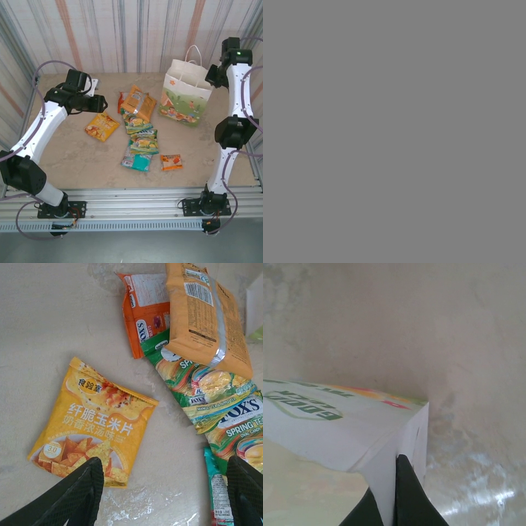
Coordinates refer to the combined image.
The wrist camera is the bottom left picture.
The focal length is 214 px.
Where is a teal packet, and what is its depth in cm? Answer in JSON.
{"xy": [219, 494], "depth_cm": 30.7}
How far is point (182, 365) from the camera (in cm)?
31.6
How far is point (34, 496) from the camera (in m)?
0.272
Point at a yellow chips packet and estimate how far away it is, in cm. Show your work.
Position in the image: (92, 422)
Edges: (52, 410), (139, 449)
Apparent size = sqrt((139 - 52)**2 + (449 - 410)**2) = 95 px
Physical size ~ 12.7 cm
Distance from the camera = focal length * physical size / apparent size = 214 * 12.7 / 95 = 28.6 cm
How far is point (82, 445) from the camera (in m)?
0.279
